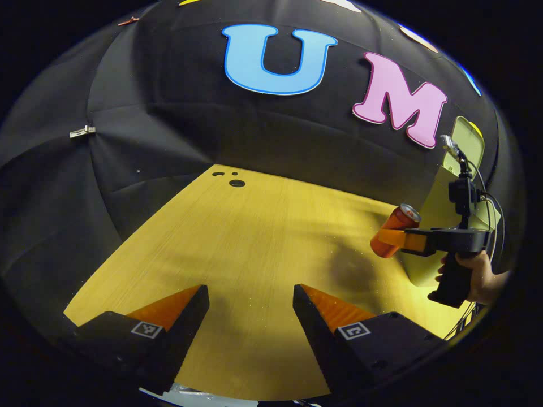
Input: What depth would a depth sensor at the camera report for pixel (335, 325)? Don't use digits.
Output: Eight centimetres.
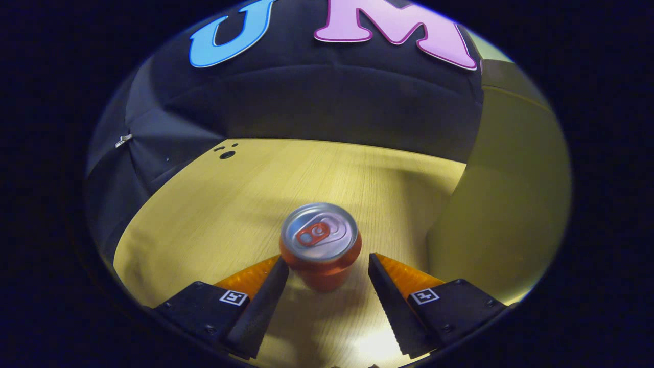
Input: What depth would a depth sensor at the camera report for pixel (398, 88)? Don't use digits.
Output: Twenty-seven centimetres.
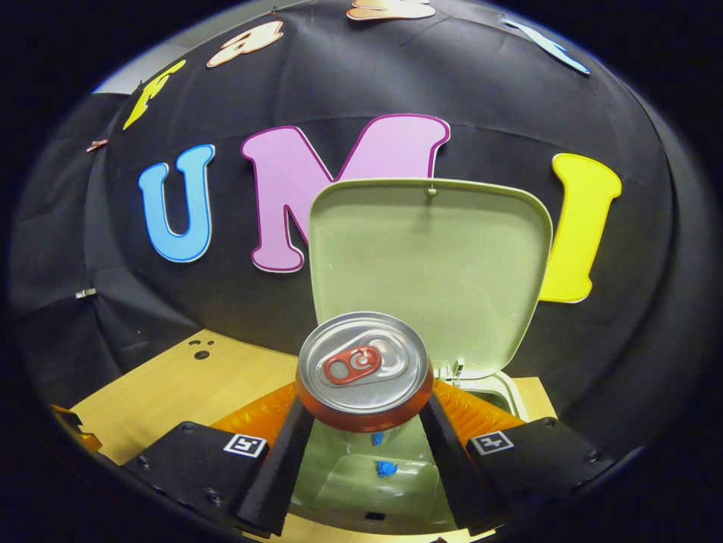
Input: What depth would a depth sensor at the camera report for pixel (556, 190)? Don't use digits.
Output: Twenty-six centimetres.
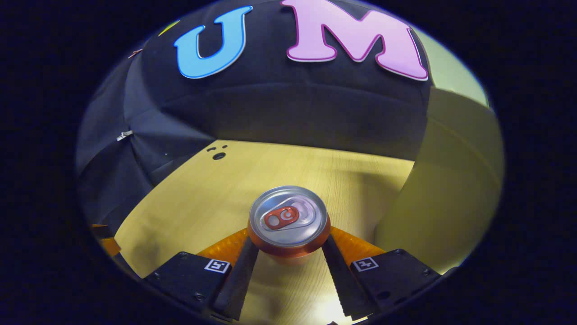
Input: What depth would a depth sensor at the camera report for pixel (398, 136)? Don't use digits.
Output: Thirty-five centimetres.
